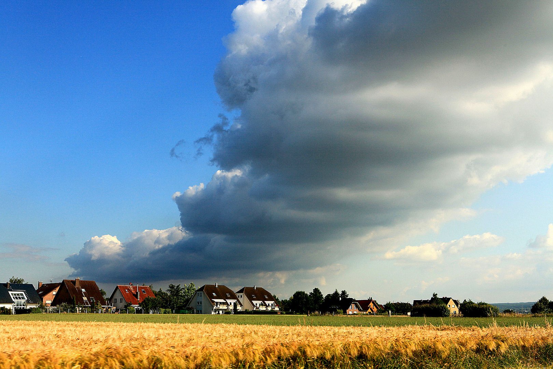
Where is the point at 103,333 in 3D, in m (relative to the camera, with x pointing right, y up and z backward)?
(-5.78, -4.98, -14.09)

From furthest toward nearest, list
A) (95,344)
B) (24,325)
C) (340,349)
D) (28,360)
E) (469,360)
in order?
(24,325) > (469,360) > (340,349) > (95,344) > (28,360)

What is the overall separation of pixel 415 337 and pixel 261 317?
5934 cm

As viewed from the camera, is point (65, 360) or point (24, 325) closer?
point (65, 360)

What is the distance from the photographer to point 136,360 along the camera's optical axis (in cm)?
906

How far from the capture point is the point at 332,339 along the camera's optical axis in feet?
41.4

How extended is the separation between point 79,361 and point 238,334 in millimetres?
5894

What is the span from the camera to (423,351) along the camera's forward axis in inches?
531

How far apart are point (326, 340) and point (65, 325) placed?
89.8 feet

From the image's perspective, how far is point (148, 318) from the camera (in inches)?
2176

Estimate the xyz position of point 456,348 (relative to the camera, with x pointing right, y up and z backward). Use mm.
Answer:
(6068, -5515, -14234)

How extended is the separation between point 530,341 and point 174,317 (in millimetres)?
57343

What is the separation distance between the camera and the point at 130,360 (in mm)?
8992

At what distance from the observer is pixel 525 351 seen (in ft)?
53.3

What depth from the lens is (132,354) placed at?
30.2ft

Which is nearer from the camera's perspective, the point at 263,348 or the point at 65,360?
the point at 65,360

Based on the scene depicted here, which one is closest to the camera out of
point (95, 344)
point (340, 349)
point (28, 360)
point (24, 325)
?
point (28, 360)

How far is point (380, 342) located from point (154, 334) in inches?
283

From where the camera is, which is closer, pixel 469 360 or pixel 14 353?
pixel 14 353

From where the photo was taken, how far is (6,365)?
8031mm

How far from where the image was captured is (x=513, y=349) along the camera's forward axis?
1586cm

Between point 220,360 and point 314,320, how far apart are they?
133ft

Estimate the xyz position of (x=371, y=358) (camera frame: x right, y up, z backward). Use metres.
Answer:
(2.75, -5.04, -12.22)
